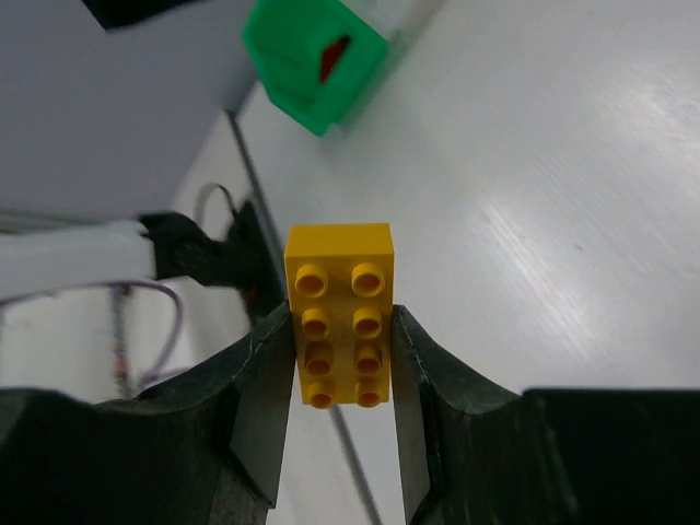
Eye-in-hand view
The spot at pixel 651,106 is how far from the spot at pixel 307,398?
(A) 13.3 centimetres (B) 27.3 centimetres
B
The spot at pixel 185,105 is how far from the spot at pixel 424,272?
(A) 31.9 centimetres (B) 52.3 centimetres
B
The spot at pixel 210,234 is how far from the spot at pixel 301,108?
(A) 20.8 centimetres (B) 32.4 centimetres
B
Check whether the distance from the camera to the spot at pixel 185,105 exceeds 30 centimetres.
(A) Yes (B) No
A
What's the z-distance of the spot at pixel 651,106 from the camera?
(A) 12.4 centimetres (B) 5.8 centimetres (C) 2.7 centimetres (D) 26.6 centimetres
D
Is the spot at pixel 34,172 more than 100 centimetres from where the picture was taken?
(A) Yes (B) No
B
Camera distance of the spot at pixel 424,272?
(A) 171.2 centimetres (B) 103.8 centimetres (C) 62.9 centimetres (D) 38.1 centimetres
D
in the picture how much farther away the spot at pixel 210,234 is than the spot at pixel 301,108
(A) 8.1 centimetres (B) 14.0 centimetres (C) 4.8 centimetres (D) 23.9 centimetres
D
